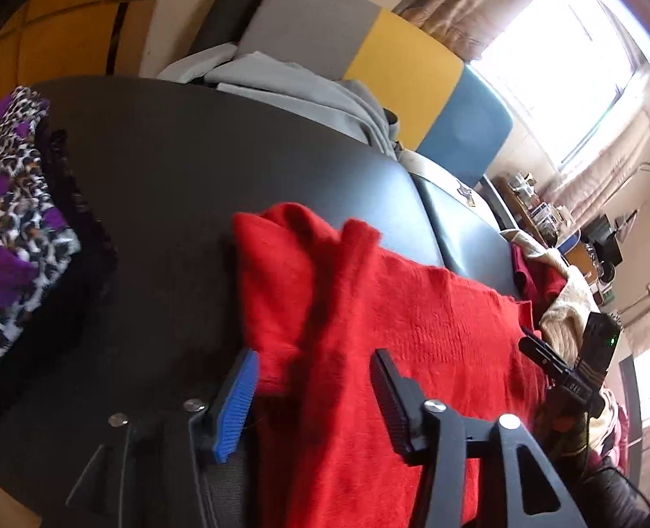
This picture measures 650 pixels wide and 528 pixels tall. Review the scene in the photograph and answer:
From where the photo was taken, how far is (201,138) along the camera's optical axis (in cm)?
26.3

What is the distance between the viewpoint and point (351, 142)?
430 mm

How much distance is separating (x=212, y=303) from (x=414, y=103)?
97.3 centimetres

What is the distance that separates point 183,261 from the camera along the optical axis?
17.4 centimetres

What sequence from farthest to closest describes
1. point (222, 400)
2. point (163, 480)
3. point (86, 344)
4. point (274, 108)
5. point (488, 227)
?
1. point (488, 227)
2. point (274, 108)
3. point (86, 344)
4. point (222, 400)
5. point (163, 480)

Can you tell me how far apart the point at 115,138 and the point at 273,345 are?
28.3cm

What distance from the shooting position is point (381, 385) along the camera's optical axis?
94 millimetres

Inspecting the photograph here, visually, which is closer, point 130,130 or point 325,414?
point 325,414

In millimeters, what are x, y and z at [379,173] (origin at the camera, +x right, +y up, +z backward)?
(87, 144, -405)

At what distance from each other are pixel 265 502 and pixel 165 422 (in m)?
0.10

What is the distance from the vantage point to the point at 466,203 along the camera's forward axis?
2.679 ft

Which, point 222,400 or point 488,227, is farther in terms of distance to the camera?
point 488,227

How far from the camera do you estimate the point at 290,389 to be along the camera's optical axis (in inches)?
5.02

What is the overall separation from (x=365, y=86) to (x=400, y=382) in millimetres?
903

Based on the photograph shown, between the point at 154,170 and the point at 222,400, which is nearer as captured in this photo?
the point at 222,400

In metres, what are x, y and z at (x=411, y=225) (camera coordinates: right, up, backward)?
(0.121, 0.055, -0.359)

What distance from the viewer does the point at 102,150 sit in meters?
0.19

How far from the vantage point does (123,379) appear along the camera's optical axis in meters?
0.11

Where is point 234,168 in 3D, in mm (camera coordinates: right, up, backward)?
(-93, 101, -257)

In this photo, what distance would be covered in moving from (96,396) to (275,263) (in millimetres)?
141

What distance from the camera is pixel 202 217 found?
0.670 ft

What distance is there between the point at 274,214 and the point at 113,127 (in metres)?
0.25

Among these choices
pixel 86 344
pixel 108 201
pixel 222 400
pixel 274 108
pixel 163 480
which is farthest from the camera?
pixel 274 108
